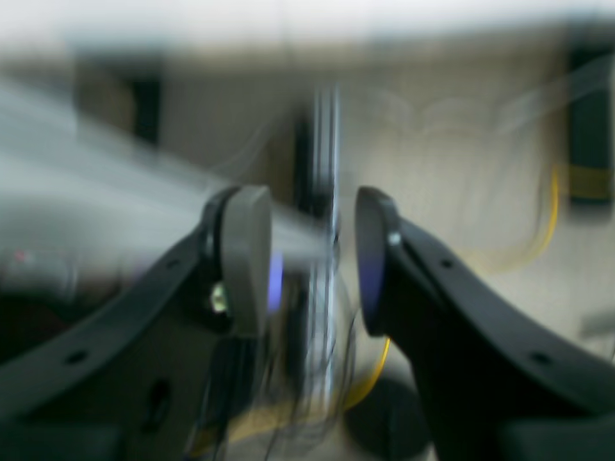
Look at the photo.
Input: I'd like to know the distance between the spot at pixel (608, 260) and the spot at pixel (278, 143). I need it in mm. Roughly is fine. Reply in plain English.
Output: The real-world distance between the spot at pixel (608, 260) and the spot at pixel (278, 143) is approximately 893 millimetres.
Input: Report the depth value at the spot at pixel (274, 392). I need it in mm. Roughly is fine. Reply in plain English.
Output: In this image, the depth of the spot at pixel (274, 392) is roughly 937 millimetres.
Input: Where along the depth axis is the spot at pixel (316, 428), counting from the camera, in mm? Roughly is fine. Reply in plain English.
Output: The camera is separated from the spot at pixel (316, 428) by 921 millimetres.
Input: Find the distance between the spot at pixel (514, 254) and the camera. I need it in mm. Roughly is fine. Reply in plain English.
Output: The spot at pixel (514, 254) lies at roughly 877 millimetres from the camera.
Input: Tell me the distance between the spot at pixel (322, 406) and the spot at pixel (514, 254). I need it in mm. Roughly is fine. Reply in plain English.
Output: A string stretched from the spot at pixel (322, 406) to the spot at pixel (514, 254) would measure 629 millimetres.
